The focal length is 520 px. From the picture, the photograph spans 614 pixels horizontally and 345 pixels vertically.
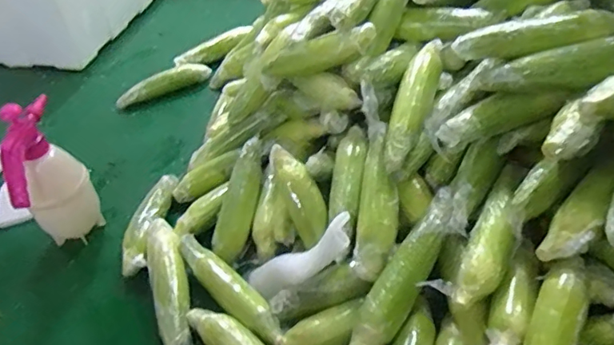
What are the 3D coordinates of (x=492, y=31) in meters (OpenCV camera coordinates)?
(0.255, -0.194, 0.720)

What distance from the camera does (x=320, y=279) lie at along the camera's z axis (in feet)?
2.435

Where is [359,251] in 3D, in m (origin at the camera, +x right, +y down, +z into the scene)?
(0.074, 0.112, 0.731)

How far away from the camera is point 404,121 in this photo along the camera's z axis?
0.771m

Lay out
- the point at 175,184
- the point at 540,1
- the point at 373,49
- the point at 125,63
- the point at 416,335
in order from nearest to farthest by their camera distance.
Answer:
the point at 416,335, the point at 540,1, the point at 373,49, the point at 175,184, the point at 125,63

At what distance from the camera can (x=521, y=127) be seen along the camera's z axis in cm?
73.4

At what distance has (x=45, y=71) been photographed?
1.458 m

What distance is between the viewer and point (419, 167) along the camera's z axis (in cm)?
79.3

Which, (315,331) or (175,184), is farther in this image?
(175,184)

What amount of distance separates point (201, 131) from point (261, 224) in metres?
0.353

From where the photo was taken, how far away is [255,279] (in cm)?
80.3

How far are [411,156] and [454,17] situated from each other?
0.855 ft

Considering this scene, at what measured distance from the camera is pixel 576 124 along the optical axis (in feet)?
2.070

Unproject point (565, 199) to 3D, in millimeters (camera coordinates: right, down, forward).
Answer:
(329, 34, 663)

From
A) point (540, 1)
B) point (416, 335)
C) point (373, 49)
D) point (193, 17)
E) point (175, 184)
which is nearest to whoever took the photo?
point (416, 335)

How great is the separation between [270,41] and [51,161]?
0.444 metres

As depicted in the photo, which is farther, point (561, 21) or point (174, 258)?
point (174, 258)

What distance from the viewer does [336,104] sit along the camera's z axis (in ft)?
2.753

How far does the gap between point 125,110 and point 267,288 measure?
0.698 meters

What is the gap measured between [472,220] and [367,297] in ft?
0.591

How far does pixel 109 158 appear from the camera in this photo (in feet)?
3.655

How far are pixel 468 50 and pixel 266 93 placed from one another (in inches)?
15.05

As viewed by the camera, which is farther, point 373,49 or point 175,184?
point 175,184
